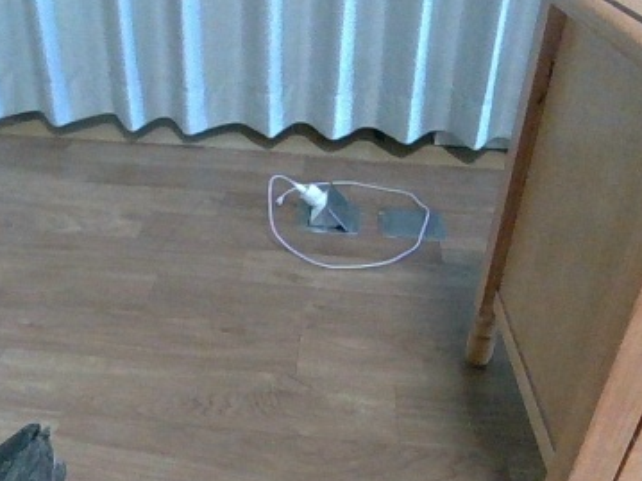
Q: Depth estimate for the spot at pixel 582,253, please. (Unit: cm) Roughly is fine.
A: I'd estimate 62 cm.
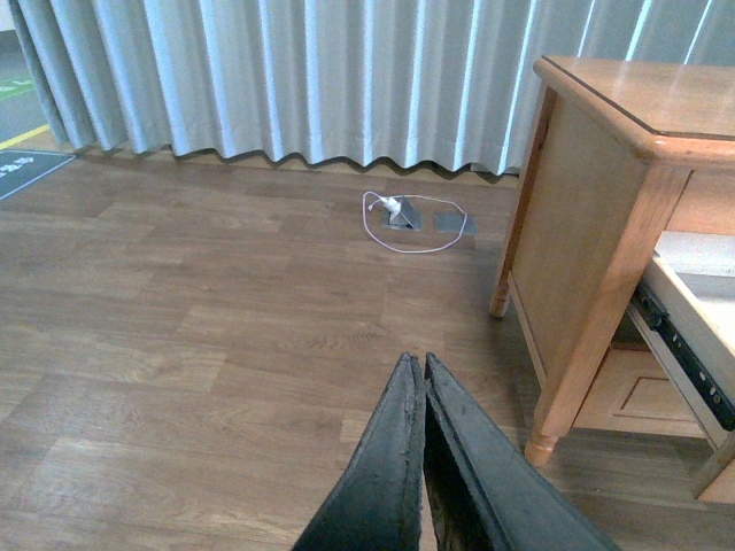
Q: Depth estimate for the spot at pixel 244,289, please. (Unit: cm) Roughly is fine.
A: I'd estimate 106 cm.
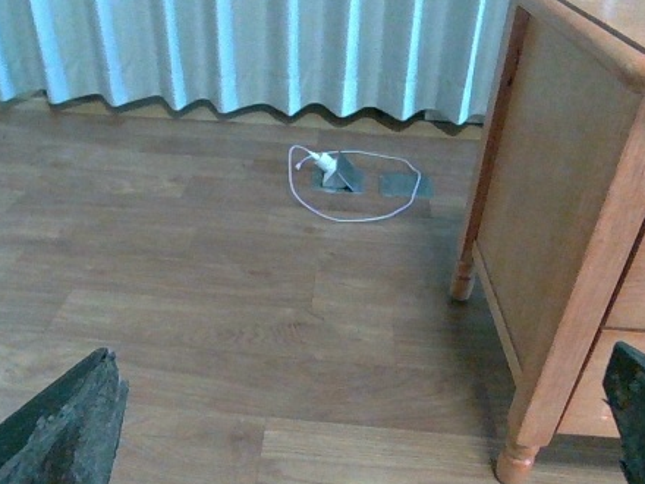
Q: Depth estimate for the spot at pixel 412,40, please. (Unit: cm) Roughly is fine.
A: I'd estimate 153 cm.
